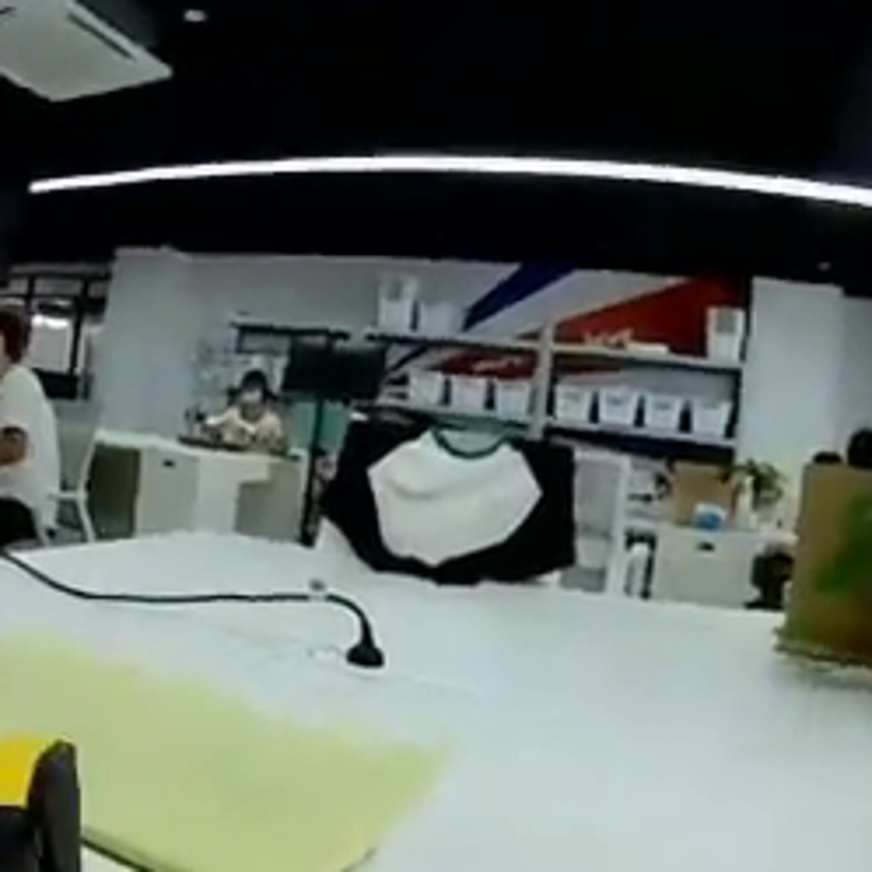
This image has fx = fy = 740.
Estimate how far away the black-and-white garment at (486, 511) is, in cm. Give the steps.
Actual span: about 45.6 cm
Opposite edges: (329, 490), (572, 523)
Span in the image = sqrt((572 - 329)^2 + (523 - 490)^2) = 245 px
Depth = focal length * actual span / span in the image = 740 * 45.6 / 245 = 137.7 cm
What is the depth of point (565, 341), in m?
5.450
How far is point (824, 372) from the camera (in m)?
5.056
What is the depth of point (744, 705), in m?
0.652
